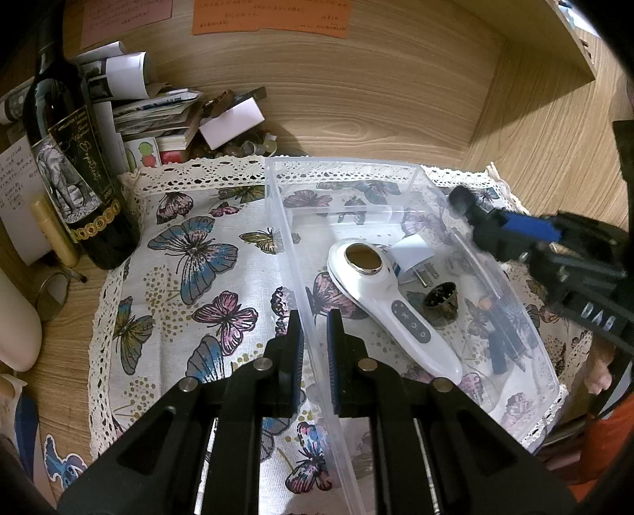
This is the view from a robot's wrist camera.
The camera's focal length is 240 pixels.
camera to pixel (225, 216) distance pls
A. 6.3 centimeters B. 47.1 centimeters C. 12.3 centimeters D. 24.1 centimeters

D

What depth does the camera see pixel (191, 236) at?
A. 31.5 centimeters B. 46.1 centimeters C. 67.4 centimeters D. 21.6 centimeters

D

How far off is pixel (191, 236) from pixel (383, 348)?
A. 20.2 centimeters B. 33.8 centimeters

A

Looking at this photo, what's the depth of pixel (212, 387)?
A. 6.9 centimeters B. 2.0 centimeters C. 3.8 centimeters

A

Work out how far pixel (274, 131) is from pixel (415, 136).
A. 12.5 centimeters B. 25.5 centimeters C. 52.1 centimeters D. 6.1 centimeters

B

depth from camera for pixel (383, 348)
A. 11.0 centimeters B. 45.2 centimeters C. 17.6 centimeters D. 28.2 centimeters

C

